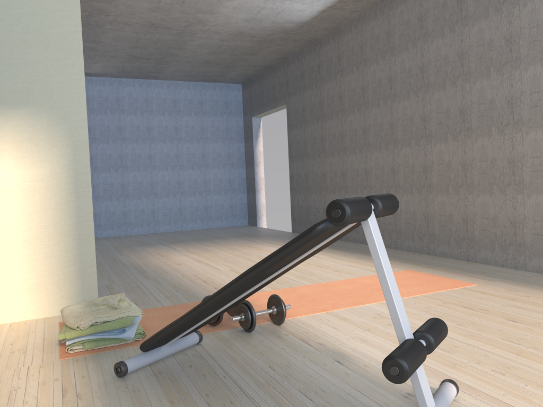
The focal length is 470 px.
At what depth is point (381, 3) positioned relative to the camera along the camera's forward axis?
5.25 m

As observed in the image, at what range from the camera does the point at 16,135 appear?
9.74ft

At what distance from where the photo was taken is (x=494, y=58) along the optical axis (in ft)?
13.0

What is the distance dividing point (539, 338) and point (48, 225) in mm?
2894

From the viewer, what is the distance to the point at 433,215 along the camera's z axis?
185 inches

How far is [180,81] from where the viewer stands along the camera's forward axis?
868 cm

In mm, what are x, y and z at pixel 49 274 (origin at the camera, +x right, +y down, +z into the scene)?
(-1449, 461, 3063)

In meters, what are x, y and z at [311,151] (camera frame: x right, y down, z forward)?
(0.58, -0.76, 6.87)

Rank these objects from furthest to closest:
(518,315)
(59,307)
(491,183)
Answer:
(491,183) → (59,307) → (518,315)

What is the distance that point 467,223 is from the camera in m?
4.32

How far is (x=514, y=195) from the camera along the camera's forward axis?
12.7 ft

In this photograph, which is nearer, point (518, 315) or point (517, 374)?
point (517, 374)

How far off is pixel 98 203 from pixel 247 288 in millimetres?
6955

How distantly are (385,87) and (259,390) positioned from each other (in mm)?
4195

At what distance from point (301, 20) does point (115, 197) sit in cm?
452

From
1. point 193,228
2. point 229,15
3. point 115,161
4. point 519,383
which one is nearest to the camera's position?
point 519,383

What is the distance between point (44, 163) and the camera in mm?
3039

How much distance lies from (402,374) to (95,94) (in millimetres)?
7920

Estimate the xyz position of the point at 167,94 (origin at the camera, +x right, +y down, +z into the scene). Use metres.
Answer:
(-1.90, -1.99, 8.59)

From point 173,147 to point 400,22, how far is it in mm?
4925

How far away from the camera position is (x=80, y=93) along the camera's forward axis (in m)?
3.12

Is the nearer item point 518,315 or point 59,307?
point 518,315

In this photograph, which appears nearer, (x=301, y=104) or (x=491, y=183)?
(x=491, y=183)
